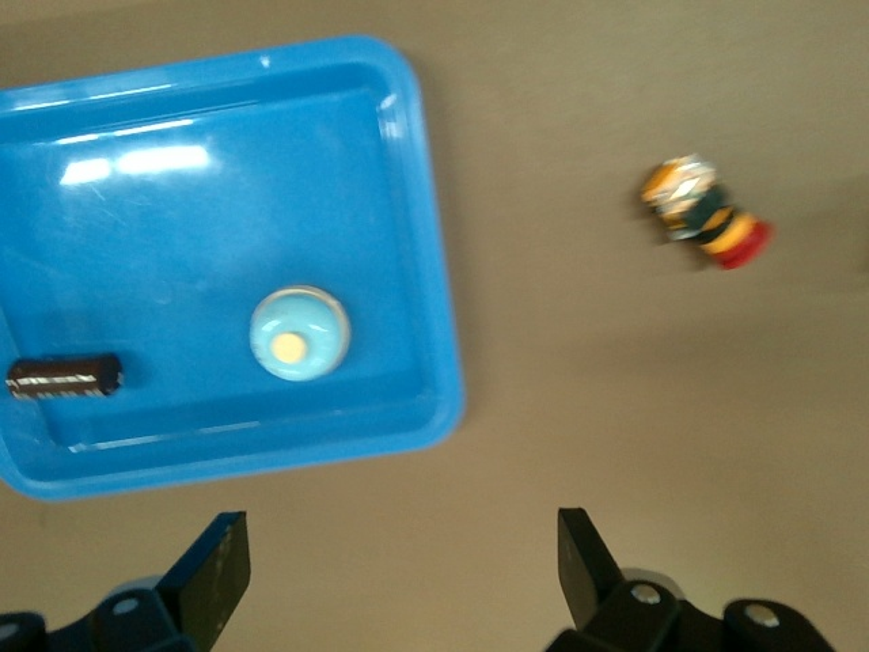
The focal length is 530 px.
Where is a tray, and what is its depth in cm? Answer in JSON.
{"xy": [173, 193], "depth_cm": 34.3}
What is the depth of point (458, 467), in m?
0.41
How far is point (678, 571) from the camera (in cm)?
43.8
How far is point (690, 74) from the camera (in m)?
0.33
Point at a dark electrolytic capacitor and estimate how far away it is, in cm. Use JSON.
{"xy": [56, 376], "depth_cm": 34.8}
